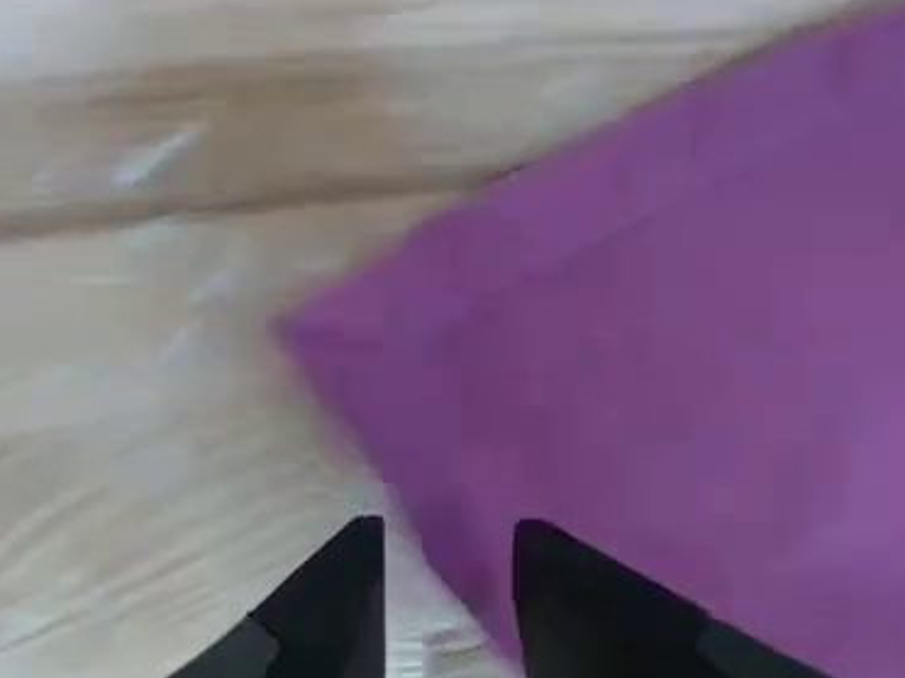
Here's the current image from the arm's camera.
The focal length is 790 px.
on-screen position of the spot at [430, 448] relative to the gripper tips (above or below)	above
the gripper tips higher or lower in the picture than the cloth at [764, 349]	lower
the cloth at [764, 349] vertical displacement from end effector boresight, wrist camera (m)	0.025 up
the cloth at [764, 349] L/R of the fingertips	right
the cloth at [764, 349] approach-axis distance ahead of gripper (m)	0.020
